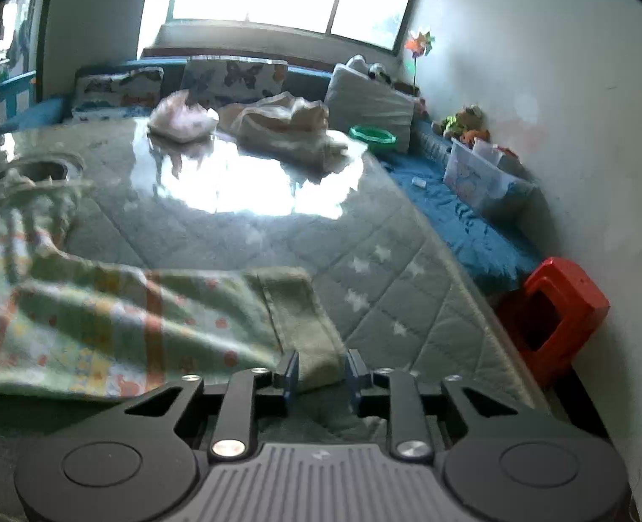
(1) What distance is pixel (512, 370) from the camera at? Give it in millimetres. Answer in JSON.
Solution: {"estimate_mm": 225}
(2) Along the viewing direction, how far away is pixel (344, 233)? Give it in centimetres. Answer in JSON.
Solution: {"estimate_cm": 32.9}
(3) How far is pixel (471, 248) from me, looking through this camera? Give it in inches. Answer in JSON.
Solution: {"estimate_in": 41.1}
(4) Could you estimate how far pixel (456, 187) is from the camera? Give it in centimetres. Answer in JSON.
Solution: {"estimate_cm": 145.2}
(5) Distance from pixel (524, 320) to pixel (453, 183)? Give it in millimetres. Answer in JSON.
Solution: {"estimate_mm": 799}
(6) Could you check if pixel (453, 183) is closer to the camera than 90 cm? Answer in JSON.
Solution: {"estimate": false}
